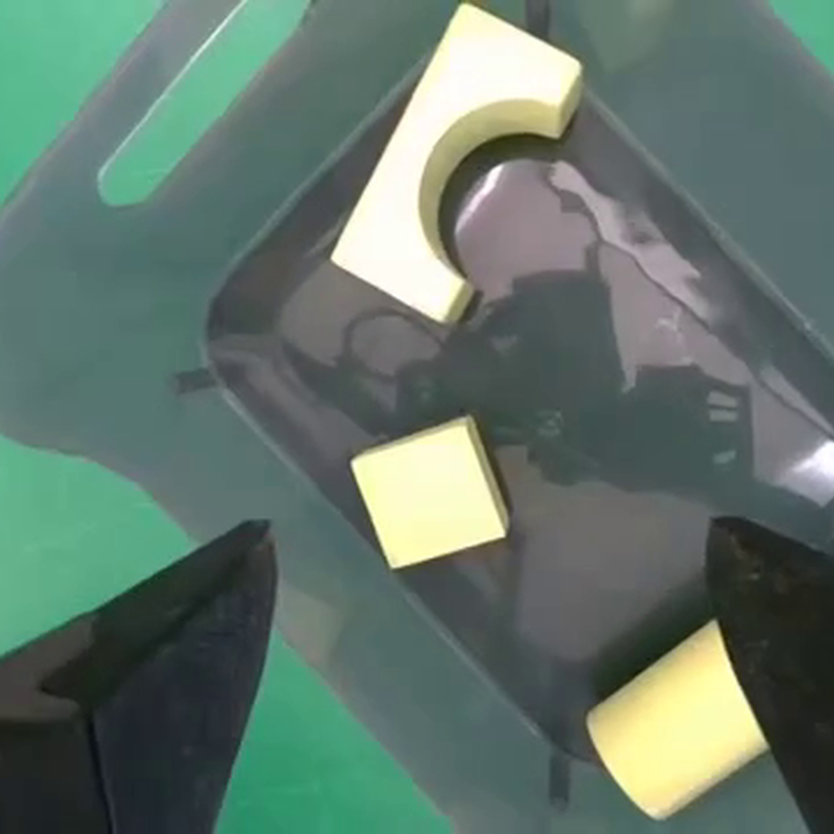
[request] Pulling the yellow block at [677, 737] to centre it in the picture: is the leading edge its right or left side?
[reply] Left.
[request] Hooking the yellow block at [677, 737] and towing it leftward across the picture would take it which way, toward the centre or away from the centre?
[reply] Toward the centre.
